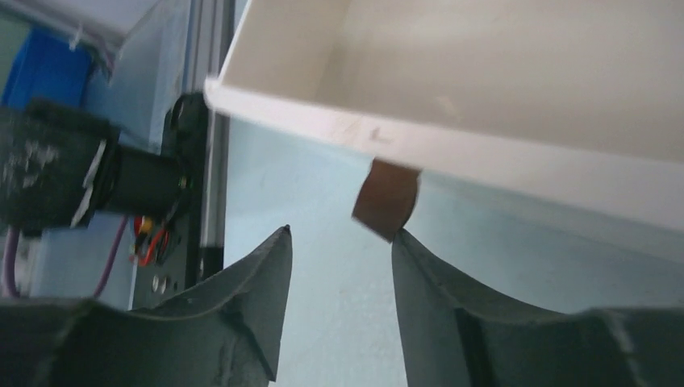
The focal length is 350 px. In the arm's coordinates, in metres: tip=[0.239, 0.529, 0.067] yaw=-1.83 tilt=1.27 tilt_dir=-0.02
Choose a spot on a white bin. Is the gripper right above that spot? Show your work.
White bin: at (516, 94)
Where the gripper would land: (397, 247)
Error right in the picture ≈ 0.069 m
Error up in the picture ≈ 0.066 m
Picture right, in the arm's axes = (cos(yaw), sin(yaw)) = (cos(-1.83), sin(-1.83)) = (-0.256, -0.967)
Picture up, in the arm's axes = (-sin(yaw), cos(yaw)) = (0.967, -0.256)
Move = error right * picture right + error up * picture up = 0.069 * (-0.256, -0.967) + 0.066 * (0.967, -0.256) = (0.046, -0.084) m
Goal = tip + move = (0.239, 0.529) + (0.046, -0.084) = (0.285, 0.445) m
Length of the move = sqrt(0.046^2 + (-0.084)^2) = 0.096 m
Lined up (within 0.02 m)? 0.096 >= 0.02, so no
